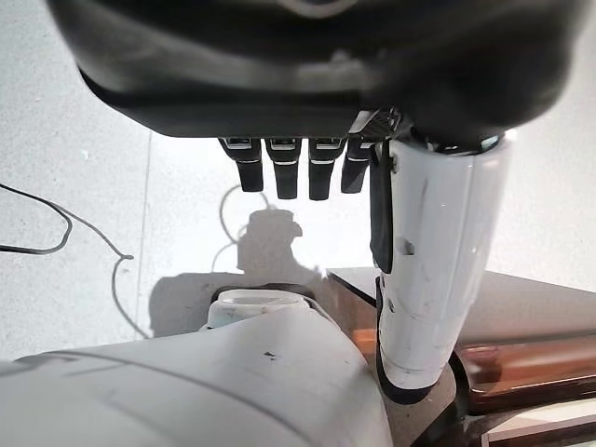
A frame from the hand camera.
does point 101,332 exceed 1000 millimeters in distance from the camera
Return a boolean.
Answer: False
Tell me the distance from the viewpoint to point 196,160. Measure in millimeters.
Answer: 559
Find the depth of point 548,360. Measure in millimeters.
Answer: 194
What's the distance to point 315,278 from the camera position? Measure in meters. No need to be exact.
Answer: 0.55
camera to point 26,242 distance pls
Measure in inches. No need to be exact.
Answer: 19
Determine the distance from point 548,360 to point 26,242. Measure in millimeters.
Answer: 694
